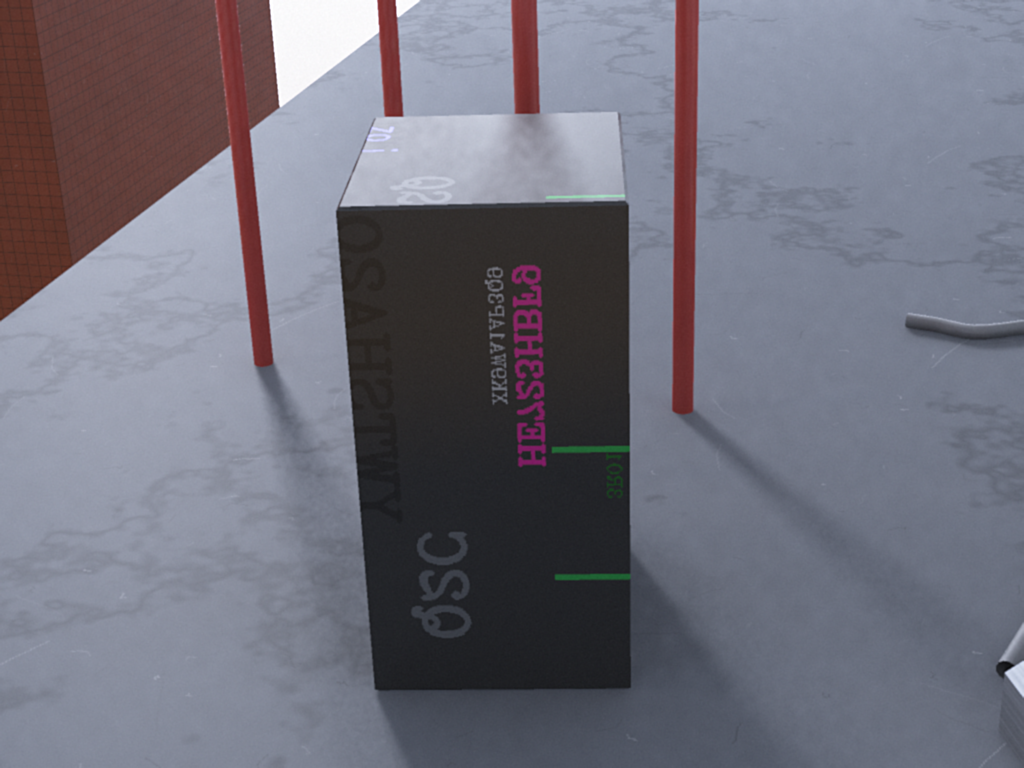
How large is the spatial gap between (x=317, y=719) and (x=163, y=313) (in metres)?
0.29

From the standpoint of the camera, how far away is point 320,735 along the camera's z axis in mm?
396

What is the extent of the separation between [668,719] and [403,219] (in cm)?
13.8

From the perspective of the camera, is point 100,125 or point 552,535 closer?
point 552,535

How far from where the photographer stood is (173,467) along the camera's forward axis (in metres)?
0.53

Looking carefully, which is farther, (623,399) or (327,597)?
(327,597)

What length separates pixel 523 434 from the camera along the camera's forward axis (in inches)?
14.96

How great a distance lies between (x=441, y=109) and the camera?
91.7 cm

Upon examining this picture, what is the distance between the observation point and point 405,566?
39.6 cm

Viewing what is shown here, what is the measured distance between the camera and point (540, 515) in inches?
15.31

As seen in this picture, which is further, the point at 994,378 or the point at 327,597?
the point at 994,378

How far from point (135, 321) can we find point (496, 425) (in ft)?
0.99

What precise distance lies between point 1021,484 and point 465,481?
0.20 m

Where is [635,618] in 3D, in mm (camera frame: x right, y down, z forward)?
(33, 63, 438)

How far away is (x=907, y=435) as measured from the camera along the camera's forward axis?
1.743 ft

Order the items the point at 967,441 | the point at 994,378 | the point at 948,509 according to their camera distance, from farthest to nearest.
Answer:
the point at 994,378 → the point at 967,441 → the point at 948,509

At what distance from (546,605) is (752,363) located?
0.697 ft

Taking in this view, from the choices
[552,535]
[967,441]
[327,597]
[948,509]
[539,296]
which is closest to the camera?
[539,296]

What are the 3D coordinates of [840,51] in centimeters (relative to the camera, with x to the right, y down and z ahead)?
(20.2, -20.5, 101.0)

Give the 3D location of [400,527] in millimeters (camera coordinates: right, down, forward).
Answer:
(-27, 34, 391)

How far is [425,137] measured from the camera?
16.01 inches

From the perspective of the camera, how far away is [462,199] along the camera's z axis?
1.184 feet

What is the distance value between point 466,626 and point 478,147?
0.383 ft
